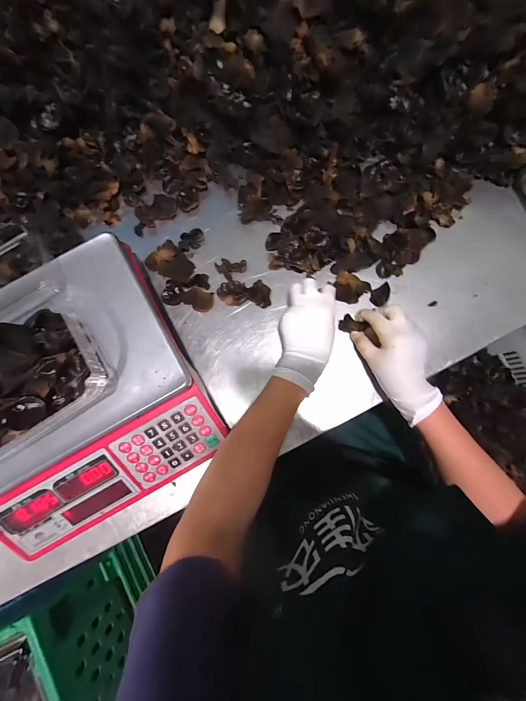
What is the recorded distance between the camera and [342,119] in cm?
41.9

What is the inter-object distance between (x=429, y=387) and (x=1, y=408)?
47.7 cm

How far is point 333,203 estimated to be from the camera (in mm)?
451

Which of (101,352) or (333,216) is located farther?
(333,216)

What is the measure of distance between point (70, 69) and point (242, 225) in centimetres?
30.1

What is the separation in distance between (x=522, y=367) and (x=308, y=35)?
2.712 ft

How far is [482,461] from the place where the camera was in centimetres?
35.0

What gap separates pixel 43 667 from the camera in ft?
1.19

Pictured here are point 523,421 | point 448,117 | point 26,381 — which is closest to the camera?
point 26,381

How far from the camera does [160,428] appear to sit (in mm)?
365

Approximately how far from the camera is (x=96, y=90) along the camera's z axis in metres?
0.42

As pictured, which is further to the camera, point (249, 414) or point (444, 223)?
point (444, 223)

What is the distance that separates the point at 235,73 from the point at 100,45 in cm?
18.1

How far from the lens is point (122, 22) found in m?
0.38

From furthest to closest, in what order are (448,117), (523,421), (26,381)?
1. (523,421)
2. (448,117)
3. (26,381)

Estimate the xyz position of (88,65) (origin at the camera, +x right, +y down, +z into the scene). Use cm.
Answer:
(-23.7, -38.7, 40.3)

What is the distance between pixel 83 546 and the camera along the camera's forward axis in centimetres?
39.9

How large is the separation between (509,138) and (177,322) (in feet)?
1.82

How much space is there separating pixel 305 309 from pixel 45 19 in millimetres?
489

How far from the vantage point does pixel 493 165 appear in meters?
0.45

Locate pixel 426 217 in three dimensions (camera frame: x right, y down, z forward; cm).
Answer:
(25.4, -20.7, 46.2)

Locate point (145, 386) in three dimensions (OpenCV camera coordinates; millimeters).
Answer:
(-135, 41, 340)
